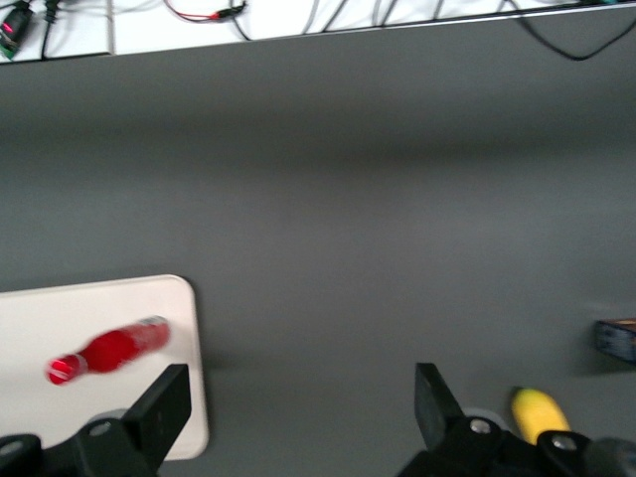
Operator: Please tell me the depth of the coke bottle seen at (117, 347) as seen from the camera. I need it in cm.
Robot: roughly 44.3 centimeters
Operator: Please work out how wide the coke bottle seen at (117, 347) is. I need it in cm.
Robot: roughly 4.3 centimeters
